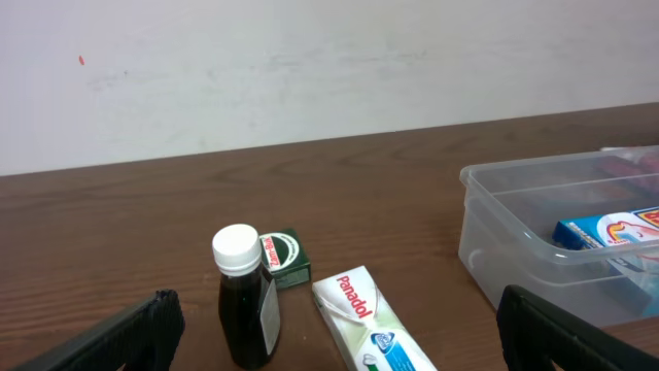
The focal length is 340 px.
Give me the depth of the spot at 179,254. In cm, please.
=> It's 36.6 centimetres away.
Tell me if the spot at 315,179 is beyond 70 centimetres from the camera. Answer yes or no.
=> no
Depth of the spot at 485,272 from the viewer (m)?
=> It's about 0.296 metres away.
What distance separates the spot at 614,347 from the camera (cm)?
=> I'd say 6.1 centimetres.
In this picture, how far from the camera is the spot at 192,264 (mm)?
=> Maybe 351 millimetres.
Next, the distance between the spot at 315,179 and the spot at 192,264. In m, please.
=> Close to 0.215 metres.
